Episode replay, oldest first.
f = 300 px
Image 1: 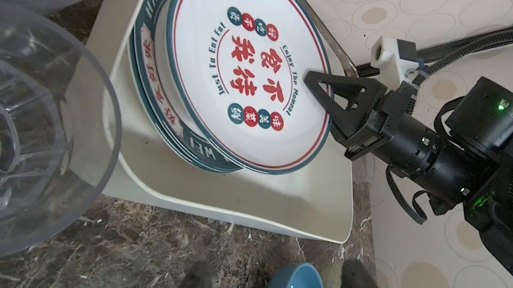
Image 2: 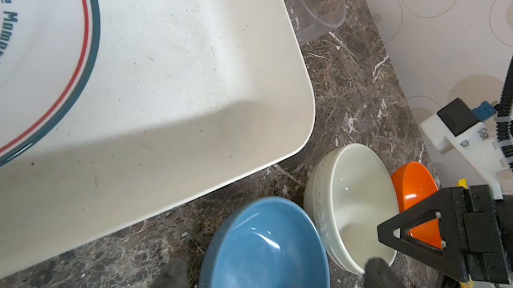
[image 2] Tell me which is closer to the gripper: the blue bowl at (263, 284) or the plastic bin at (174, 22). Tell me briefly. The blue bowl is nearest.
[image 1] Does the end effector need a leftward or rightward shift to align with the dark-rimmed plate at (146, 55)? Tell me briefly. Left, judging by the image.
